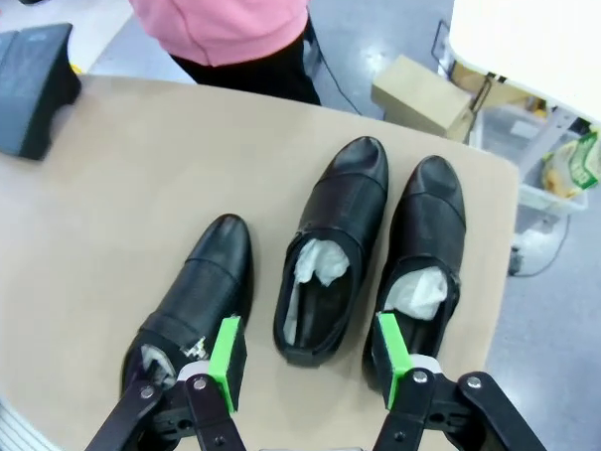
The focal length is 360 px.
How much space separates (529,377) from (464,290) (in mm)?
1085

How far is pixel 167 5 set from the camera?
518 mm

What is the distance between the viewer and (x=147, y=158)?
48.7cm

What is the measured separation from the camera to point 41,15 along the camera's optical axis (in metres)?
2.243

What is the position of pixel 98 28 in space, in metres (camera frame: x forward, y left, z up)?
(1.979, 1.413, 1.385)

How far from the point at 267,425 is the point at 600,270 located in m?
1.552

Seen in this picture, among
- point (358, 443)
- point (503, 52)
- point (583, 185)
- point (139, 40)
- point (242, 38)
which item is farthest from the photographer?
point (139, 40)

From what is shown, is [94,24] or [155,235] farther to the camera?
[94,24]

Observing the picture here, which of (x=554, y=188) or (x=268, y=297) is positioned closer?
(x=268, y=297)

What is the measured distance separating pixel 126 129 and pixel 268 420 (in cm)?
46.5

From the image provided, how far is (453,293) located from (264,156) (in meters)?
0.289

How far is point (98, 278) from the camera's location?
1.435ft

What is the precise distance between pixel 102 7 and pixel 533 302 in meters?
3.210

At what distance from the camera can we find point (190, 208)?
453 mm

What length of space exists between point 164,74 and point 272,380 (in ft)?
6.234

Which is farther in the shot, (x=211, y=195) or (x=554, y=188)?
(x=554, y=188)

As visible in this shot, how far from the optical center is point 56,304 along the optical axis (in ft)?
1.417

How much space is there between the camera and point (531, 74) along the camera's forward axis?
476 millimetres

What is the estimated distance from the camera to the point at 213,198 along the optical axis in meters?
0.454

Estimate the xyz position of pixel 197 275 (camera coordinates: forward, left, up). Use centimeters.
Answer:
(37.3, 11.1, -5.3)

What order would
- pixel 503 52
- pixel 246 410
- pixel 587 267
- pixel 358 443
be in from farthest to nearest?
pixel 587 267
pixel 503 52
pixel 246 410
pixel 358 443

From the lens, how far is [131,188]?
47.5cm

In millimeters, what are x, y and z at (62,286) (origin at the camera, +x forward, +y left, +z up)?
(439, 347, -87)
